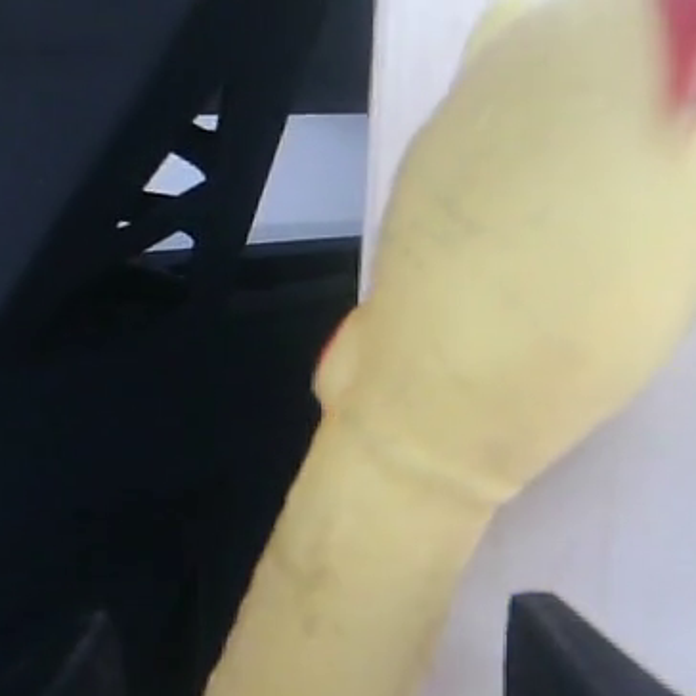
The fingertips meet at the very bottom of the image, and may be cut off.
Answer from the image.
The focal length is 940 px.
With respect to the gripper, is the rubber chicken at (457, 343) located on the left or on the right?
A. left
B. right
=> B
